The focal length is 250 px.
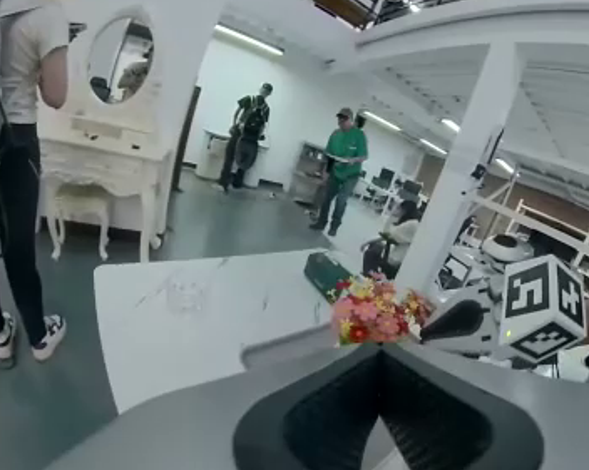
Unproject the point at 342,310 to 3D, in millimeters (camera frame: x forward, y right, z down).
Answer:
(347, 63, 107)

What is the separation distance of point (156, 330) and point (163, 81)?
175.9 centimetres

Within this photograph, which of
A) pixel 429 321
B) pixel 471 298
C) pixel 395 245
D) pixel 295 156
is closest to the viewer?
pixel 471 298

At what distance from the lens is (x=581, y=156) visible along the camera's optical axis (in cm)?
208.2

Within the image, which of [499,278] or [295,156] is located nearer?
[499,278]

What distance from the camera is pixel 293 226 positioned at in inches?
132.85

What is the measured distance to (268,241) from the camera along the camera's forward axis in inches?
108.97

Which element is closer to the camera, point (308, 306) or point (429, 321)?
point (429, 321)

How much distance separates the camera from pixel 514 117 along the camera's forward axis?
94.63 inches

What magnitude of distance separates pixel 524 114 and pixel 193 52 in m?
3.74

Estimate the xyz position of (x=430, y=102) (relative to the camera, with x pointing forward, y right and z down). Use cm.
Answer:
(366.0, 229.0, -238.3)

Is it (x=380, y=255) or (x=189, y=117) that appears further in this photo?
(x=189, y=117)

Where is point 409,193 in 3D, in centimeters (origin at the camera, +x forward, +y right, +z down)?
(468.2, 227.7, -85.0)

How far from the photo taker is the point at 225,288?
59.7cm

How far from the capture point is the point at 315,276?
681mm

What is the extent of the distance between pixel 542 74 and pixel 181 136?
401.2 cm

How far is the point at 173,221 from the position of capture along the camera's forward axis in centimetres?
251.0

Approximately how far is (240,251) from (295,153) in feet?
9.39

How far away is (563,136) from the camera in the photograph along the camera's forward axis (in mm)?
2008

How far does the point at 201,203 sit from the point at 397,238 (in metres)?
2.32

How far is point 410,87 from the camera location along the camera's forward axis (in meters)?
3.45

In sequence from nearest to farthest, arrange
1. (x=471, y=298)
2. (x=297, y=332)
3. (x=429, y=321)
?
(x=471, y=298) → (x=429, y=321) → (x=297, y=332)

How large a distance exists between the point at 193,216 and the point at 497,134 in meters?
2.90
